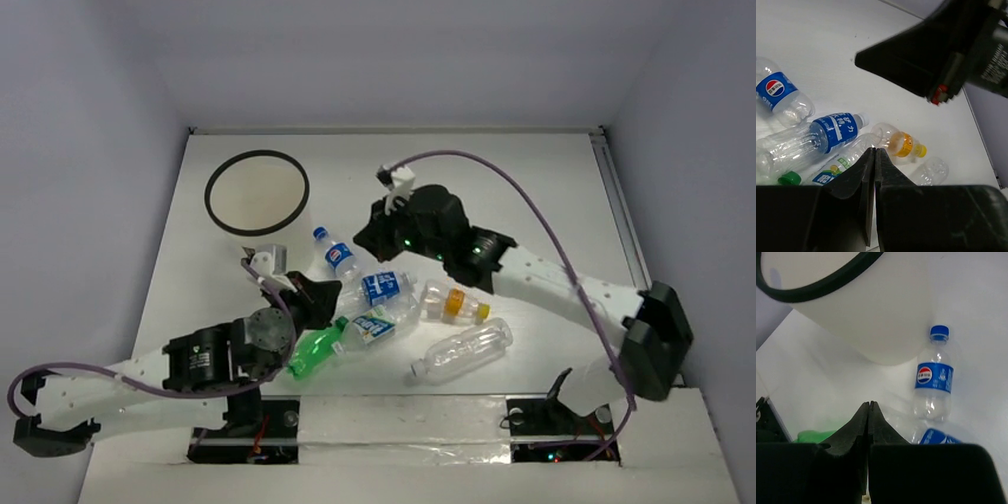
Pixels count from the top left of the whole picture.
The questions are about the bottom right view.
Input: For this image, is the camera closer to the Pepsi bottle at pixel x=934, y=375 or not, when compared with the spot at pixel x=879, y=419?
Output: no
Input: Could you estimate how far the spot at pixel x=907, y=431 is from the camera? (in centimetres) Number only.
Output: 35.4
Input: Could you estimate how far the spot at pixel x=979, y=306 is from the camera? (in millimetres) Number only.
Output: 373
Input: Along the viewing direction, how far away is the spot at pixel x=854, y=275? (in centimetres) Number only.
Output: 17.6
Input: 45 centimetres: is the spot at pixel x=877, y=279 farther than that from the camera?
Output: no
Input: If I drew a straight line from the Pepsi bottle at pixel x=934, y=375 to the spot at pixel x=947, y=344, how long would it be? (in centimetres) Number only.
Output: 9.2
